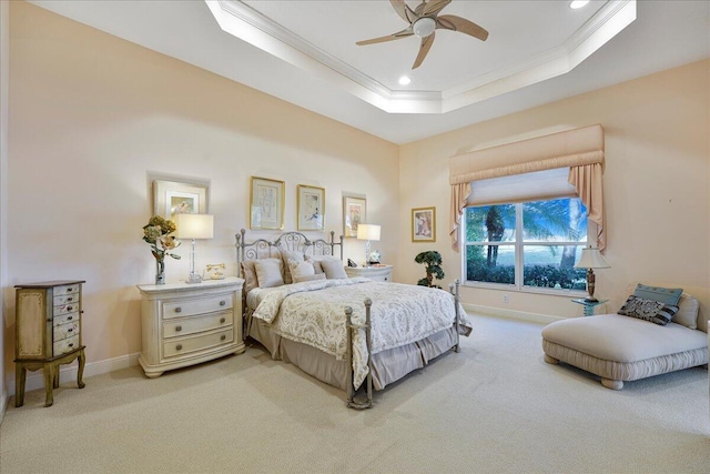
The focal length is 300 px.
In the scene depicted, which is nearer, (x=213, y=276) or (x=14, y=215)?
(x=14, y=215)

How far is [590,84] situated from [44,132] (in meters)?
6.64

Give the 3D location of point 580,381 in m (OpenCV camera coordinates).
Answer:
(2.21, 1.41, 2.91)

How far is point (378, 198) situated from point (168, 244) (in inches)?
164

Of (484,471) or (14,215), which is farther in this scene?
(14,215)

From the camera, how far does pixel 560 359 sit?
3172 millimetres

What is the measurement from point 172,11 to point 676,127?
6.09m

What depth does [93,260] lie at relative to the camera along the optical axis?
10.1ft

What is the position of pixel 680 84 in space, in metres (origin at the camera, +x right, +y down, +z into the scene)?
(4.19, -1.96, 3.83)

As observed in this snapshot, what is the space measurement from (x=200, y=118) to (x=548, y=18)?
428 centimetres

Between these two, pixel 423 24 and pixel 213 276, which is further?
pixel 213 276

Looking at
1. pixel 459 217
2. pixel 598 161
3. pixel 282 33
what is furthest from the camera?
pixel 459 217

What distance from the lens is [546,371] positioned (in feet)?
10.3

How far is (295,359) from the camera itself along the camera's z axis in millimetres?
3188

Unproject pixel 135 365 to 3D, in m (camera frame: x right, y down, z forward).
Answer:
(-2.41, 1.41, 3.26)

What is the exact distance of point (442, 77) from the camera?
4.52 m

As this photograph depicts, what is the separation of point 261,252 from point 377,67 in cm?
317

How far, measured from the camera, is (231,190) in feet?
13.5

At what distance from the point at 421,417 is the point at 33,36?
16.1ft

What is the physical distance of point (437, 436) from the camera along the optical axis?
2.08 metres

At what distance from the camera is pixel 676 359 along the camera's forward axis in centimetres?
291

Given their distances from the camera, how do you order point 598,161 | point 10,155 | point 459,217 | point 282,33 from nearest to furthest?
point 10,155, point 282,33, point 598,161, point 459,217

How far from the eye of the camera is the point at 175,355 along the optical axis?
3.05 metres
